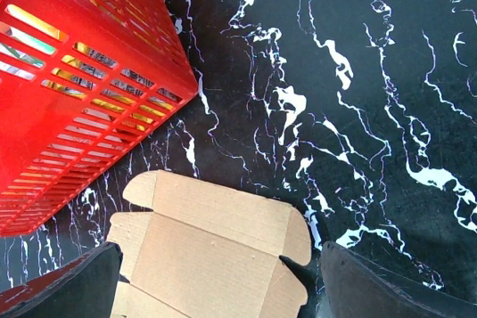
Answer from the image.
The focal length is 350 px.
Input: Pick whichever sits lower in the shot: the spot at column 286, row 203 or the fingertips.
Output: the fingertips
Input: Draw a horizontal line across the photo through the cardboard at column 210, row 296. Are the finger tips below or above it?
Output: above
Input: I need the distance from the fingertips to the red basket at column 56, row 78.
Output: 22.3 cm
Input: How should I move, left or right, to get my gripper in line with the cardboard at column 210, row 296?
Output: left
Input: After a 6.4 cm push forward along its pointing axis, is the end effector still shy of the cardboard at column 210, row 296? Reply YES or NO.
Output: YES
